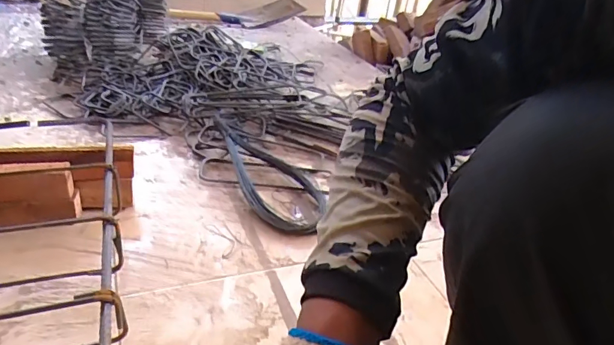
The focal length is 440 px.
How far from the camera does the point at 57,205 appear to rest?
76.1 cm

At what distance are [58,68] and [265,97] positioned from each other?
65.5 centimetres

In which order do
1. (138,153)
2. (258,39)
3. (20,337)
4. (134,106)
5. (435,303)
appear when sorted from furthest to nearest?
1. (258,39)
2. (134,106)
3. (138,153)
4. (435,303)
5. (20,337)

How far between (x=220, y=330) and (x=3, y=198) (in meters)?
0.443

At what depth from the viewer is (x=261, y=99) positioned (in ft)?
4.031

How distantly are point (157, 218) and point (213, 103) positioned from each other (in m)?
0.435

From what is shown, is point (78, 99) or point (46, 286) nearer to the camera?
point (46, 286)

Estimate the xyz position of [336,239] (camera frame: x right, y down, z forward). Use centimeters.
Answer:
(1.8, 4.4, 29.2)

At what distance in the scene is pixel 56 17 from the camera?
1272mm

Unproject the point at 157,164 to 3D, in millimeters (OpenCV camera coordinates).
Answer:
(-337, -18, 976)

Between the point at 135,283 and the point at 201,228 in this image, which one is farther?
the point at 201,228

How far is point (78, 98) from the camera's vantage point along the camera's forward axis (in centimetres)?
119.7

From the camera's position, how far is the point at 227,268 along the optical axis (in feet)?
2.414

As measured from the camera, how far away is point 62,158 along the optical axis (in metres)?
0.760

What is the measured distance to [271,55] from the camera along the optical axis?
5.927ft

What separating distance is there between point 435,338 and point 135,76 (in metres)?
1.060

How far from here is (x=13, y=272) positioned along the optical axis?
0.665m

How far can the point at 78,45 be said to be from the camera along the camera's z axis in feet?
4.178

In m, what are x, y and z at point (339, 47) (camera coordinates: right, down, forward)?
(0.146, -0.575, 2.068)

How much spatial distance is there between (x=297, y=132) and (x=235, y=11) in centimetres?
162.7

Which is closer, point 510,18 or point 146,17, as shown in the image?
point 510,18

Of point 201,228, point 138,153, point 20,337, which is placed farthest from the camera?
point 138,153

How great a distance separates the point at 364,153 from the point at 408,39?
2.173 m
